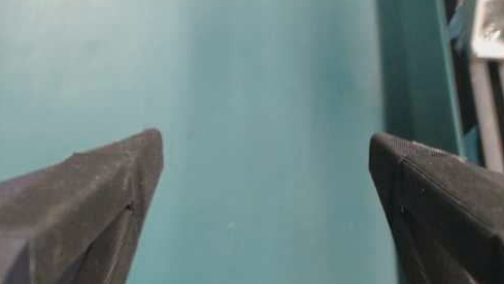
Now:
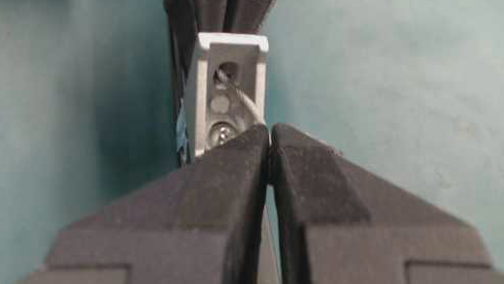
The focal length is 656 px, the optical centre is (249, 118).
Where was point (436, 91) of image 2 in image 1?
out of view
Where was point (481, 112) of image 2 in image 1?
out of view
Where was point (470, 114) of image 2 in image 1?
out of view
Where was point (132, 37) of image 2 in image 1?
out of view
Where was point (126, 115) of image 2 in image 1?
[403, 7]
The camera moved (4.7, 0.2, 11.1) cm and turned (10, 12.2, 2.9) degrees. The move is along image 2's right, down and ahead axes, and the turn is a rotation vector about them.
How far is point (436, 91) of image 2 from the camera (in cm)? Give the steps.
In image 1: out of view, so can't triangulate
Depth ≈ 27.3 cm
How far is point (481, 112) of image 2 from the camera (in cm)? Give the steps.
In image 1: out of view, so can't triangulate
Depth ≈ 27.0 cm
